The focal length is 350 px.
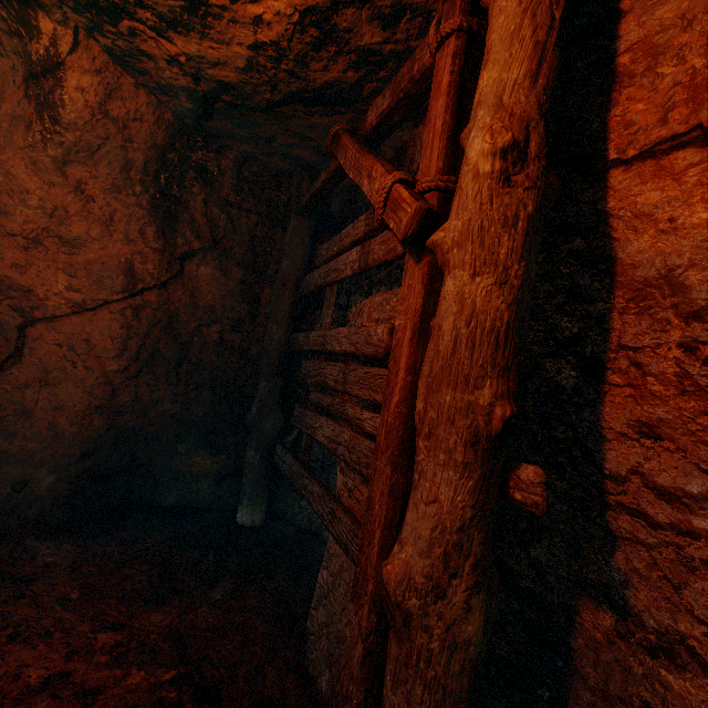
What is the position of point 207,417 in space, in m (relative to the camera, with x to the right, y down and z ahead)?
(-1.89, 0.82, 4.56)

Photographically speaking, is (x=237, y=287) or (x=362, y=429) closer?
(x=362, y=429)

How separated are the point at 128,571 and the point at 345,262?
3269mm

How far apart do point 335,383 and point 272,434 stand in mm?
1806

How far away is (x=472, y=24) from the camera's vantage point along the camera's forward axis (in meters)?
1.75

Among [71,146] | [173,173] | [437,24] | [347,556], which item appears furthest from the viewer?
[173,173]

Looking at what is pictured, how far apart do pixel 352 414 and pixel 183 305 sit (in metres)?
2.86

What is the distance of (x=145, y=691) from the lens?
6.36ft

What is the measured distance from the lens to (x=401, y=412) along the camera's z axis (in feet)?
5.70

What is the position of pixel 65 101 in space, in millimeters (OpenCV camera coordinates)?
(-2614, -2293, 3211)

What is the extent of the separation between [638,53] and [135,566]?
15.4 feet

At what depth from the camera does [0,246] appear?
135 inches

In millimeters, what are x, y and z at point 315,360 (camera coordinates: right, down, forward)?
(-400, 64, 3707)

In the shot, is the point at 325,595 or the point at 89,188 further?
the point at 89,188

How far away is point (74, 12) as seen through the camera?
2951mm

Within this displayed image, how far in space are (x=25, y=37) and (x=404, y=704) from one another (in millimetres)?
5333

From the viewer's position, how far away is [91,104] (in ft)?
10.9

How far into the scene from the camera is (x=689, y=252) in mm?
1321

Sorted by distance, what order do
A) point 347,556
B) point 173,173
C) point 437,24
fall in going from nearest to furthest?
point 437,24
point 347,556
point 173,173

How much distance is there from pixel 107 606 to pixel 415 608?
2.58 m

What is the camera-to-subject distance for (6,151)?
3309 millimetres

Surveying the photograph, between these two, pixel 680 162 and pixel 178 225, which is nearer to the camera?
pixel 680 162

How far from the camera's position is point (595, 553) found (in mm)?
1623
